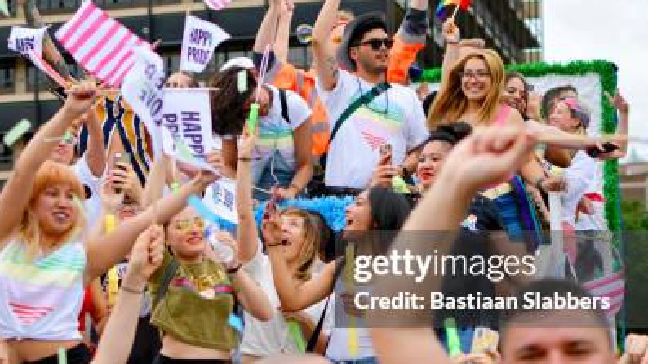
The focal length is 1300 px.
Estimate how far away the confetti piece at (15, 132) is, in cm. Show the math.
Endpoints: (3, 143), (29, 121)
Real size: about 14.1 cm
Size in the image = sqrt((29 - 3)^2 + (143 - 121)^2) = 34 px
Distance = focal length * real size / size in the image = 1300 * 14.1 / 34 = 539.1 cm
